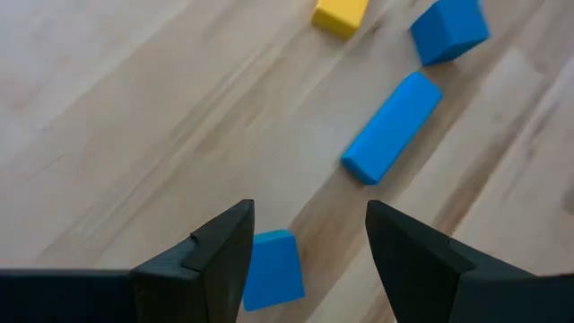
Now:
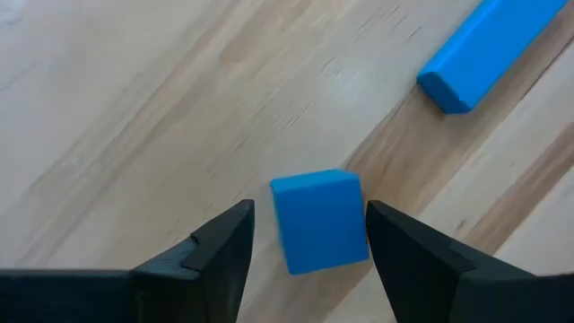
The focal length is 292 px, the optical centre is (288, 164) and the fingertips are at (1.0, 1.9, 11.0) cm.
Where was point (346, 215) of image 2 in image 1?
[289, 264]
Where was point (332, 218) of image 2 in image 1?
[276, 267]
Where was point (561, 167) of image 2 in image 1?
[451, 226]
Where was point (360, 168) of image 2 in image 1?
[301, 229]
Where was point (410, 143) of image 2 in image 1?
[338, 208]
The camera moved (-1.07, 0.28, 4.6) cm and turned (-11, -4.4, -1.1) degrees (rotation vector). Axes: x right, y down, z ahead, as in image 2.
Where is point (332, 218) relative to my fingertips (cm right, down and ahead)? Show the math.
In image 1: (276, 267)
Lens distortion: small
With the camera's turn undone = (276, 267) rotated by (11, 4.4, 1.1) degrees = (297, 207)
Disparity in x = 297 - 332 = -35 px
Pixels from centre = 297 - 288 = 9 px
Depth = (focal length * move right - pixels from centre * move ahead) / disparity = (292 * (-1.07) - 9 * 4.6) / (-35) = (-312.44 - 41.4) / (-35) = -353.84 / (-35) = 10.1 cm
Right of the camera = (x - centre x) * depth / focal length = (332 - 288) * 10.1 / 292 = 1.5 cm
Down from the camera = (y - centre y) * depth / focal length = (218 - 164) * 10.1 / 292 = 1.9 cm
From the fingertips = (right, down, depth) - fingertips = (1.5, 1.9, 10.1) - (1.0, 1.9, 11.0) = (0.5, 0.0, -0.9) cm
Between the fingers? yes
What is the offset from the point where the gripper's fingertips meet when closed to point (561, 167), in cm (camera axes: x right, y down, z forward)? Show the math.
In image 1: (451, 226)
Lens distortion: small
With the camera's turn undone = (451, 226) rotated by (11, 4.4, 1.1) degrees = (477, 174)
Disparity in x = 477 - 561 = -84 px
Pixels from centre = 477 - 288 = 189 px
Depth = (focal length * move right - pixels from centre * move ahead) / disparity = (292 * (-1.07) - 189 * 4.6) / (-84) = (-312.44 - 869.4) / (-84) = -1181.84 / (-84) = 14.1 cm
Right of the camera ~ 13.4 cm
Down from the camera ~ 0.2 cm
From the fingertips = (right, down, depth) - fingertips = (13.4, 0.2, 14.1) - (1.0, 1.9, 11.0) = (12.4, -1.7, 3.1) cm
Between the fingers? no
